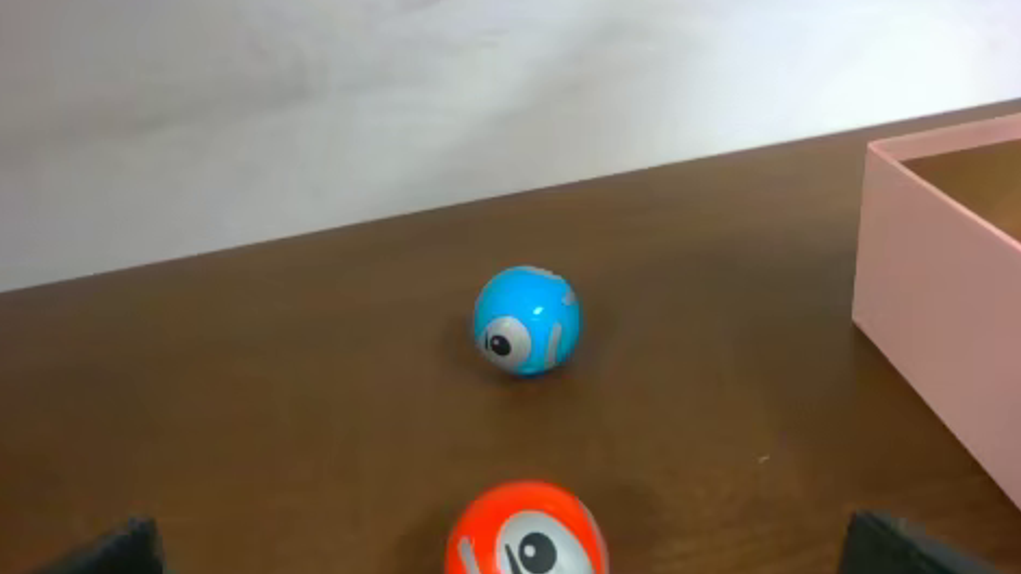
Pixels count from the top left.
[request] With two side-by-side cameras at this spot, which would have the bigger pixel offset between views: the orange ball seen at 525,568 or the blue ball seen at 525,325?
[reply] the orange ball
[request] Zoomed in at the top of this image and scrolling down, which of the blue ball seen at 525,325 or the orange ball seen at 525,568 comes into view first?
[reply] the blue ball
